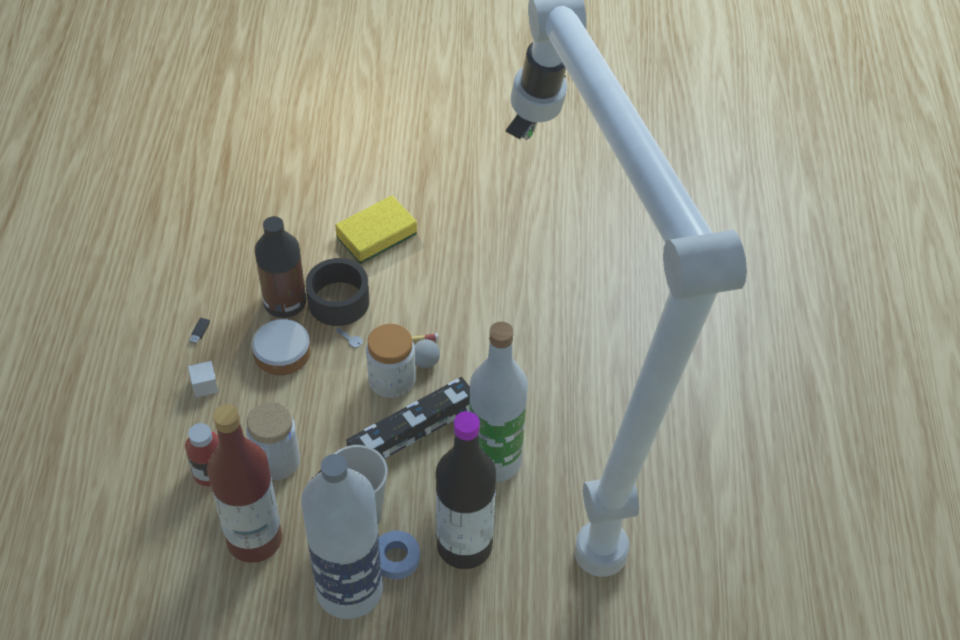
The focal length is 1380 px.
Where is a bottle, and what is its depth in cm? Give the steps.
Location: (280, 270)
Endpoints: (258, 270), (301, 263)
Span in pixels = √((301 − 258)² + (270 − 263)²) = 44 px
True span ≈ 6.3 cm
Distance from the camera = focal length × true span ÷ span in pixels = 1380 × 6.3 ÷ 44 = 197.6 cm
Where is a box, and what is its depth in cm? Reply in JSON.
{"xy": [415, 419], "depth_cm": 194.8}
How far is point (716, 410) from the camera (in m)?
2.019
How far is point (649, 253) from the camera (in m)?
2.201
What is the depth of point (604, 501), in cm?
171.7
